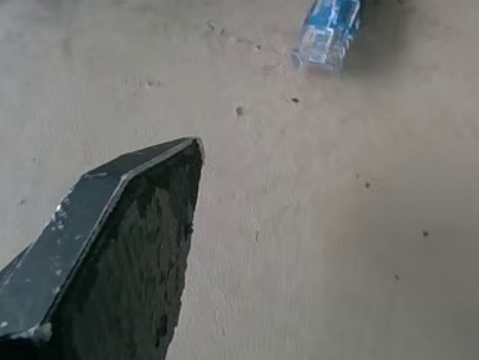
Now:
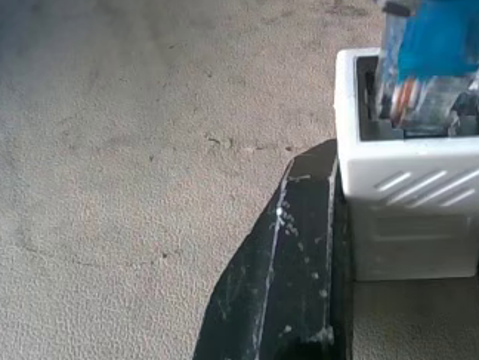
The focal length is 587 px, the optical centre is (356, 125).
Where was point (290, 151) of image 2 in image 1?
[258, 49]
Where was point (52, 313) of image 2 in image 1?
[66, 93]
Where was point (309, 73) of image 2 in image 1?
[295, 6]
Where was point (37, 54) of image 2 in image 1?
out of view
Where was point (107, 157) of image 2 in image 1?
[137, 16]
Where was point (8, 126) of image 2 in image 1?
out of view
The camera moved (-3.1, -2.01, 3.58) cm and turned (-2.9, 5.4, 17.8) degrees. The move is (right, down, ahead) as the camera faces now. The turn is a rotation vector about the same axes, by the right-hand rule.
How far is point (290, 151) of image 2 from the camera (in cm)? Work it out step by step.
In image 1: (258, 49)
Lens distortion: small
With the camera's turn undone = (258, 49) rotated by (2.9, -5.4, -17.8) degrees = (176, 60)
Parallax in x = 176 - 290 = -114 px
Pixels from centre = 176 - 356 = -180 px
Depth = (focal length × move right - pixels from centre × move ahead) / parallax = (587 × (-3.1) - (-180) × 3.58) / (-114) = (-1819.7 - (-644.4)) / (-114) = -1175.3 / (-114) = 10.3 cm
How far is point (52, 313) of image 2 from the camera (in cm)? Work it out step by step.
In image 1: (66, 93)
Lens distortion: too large to triangulate
Estimated depth ≈ 8.8 cm
